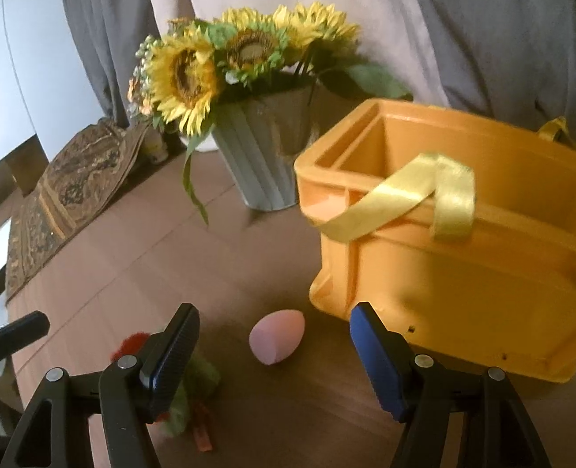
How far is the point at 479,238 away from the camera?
4.33 inches

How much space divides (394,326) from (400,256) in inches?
2.92

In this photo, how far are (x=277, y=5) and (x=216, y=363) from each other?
452 millimetres

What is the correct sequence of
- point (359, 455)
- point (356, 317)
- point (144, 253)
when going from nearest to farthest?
point (356, 317) < point (359, 455) < point (144, 253)

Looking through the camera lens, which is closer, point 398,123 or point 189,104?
point 189,104

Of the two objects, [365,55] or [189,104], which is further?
[365,55]

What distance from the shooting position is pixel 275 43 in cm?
18.1

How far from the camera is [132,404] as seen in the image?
0.053 meters

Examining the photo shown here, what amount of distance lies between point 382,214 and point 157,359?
0.379 feet

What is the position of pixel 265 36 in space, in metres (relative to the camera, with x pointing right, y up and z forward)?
(-0.016, 0.166, 0.184)

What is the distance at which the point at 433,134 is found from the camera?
0.778ft

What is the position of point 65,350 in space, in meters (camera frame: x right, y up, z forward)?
(-0.261, -0.140, 0.219)

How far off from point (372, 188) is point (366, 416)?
15.9 centimetres

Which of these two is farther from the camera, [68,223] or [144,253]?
[68,223]

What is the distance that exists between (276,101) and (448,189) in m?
0.201

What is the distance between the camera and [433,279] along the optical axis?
15.4cm

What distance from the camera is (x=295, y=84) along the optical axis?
25.4cm

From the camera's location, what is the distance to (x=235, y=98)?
23.8cm

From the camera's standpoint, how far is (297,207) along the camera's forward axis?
1.203 feet

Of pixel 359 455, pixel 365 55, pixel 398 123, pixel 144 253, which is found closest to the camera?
pixel 359 455

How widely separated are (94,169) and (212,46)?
55.0 centimetres

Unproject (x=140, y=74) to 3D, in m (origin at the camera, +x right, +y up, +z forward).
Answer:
(-0.162, 0.178, 0.231)

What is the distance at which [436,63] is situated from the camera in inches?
11.58
